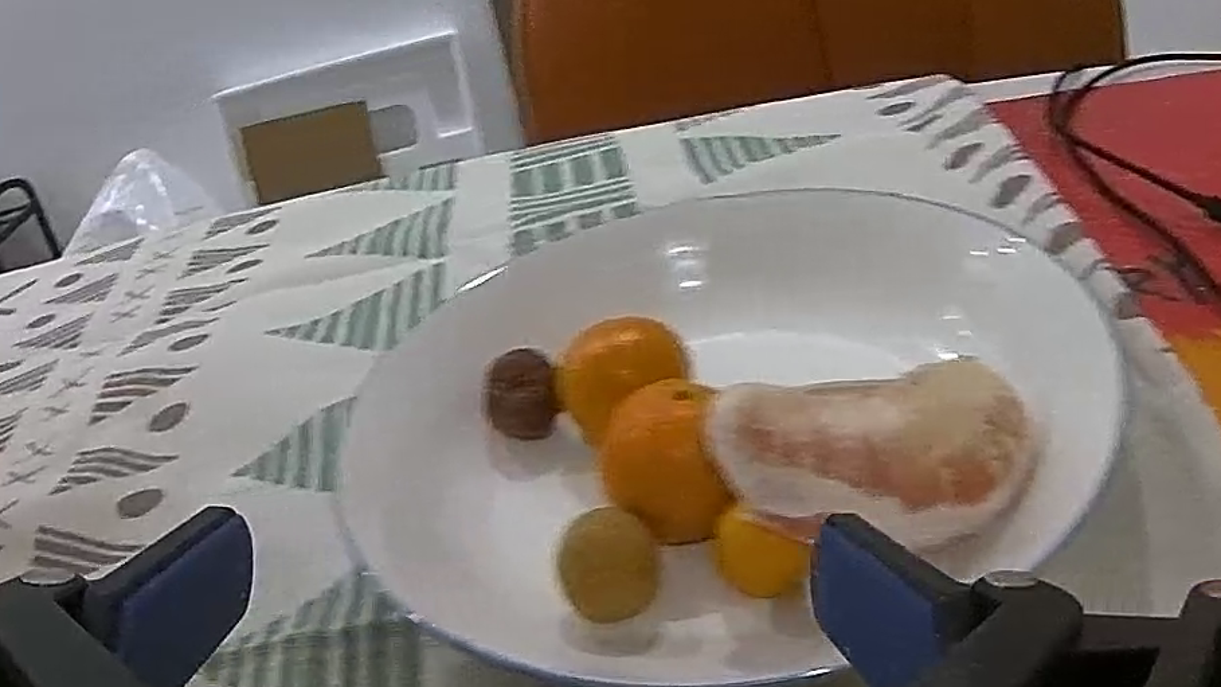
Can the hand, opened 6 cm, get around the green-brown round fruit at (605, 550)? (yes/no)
yes

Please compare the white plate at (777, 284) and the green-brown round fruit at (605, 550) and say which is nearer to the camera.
the green-brown round fruit

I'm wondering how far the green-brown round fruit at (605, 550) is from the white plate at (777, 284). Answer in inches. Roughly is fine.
~5 in

